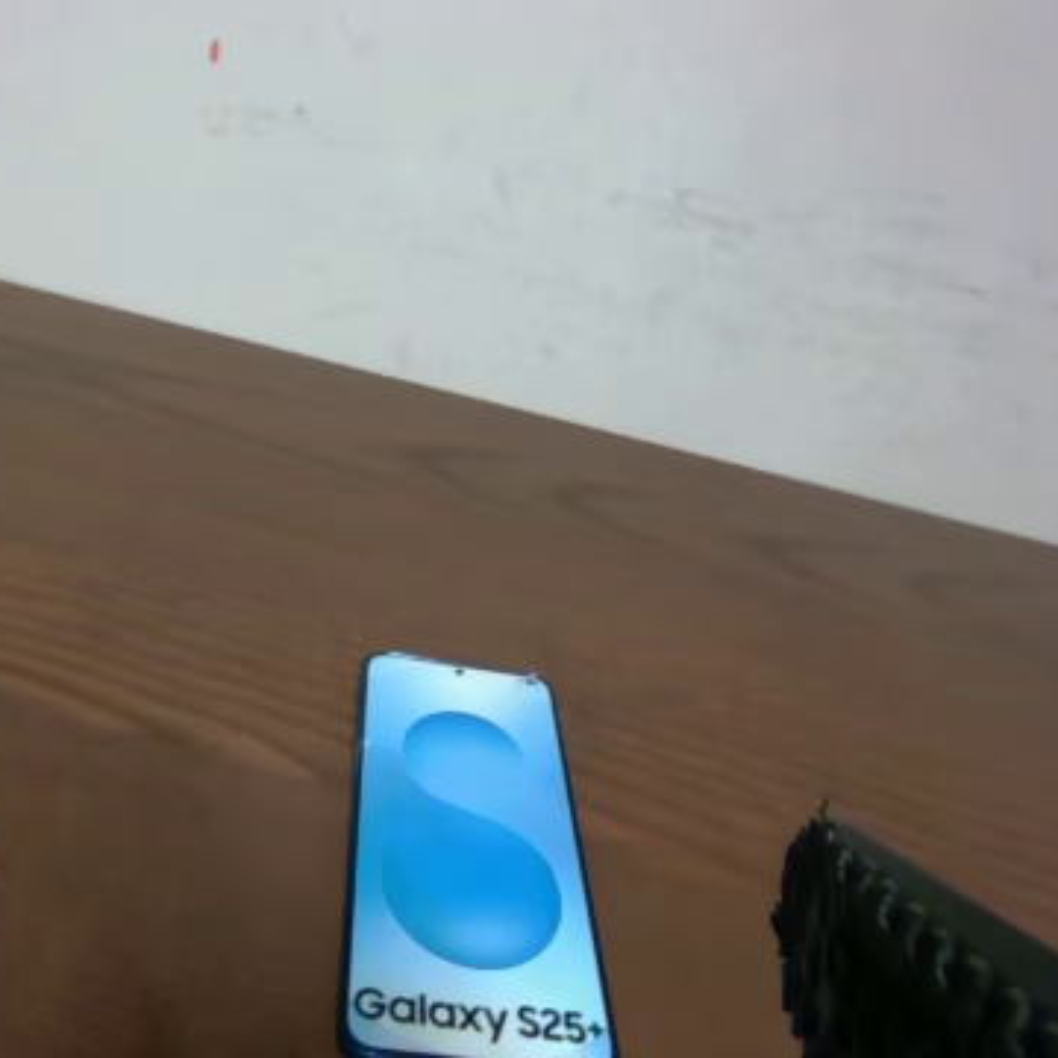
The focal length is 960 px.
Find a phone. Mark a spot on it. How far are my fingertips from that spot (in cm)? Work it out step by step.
Where the fingertips would meet: pixel (379, 867), depth ~ 9.5 cm
Phone: pixel (471, 927), depth ~ 27.8 cm
Ahead = object depth - fingertip depth = 27.8 - 9.5 = 18.3 cm
Right of the fingertips ~ 2.5 cm
Down from the fingertips ~ 8.3 cm
Total distance = sqrt(ahead**2 + right**2 + down**2) = sqrt(18.3**2 + 2.5**2 + 8.3**2) = 20.2 cm
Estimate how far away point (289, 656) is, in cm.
37.4
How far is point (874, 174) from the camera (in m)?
0.523
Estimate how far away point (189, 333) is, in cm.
61.8
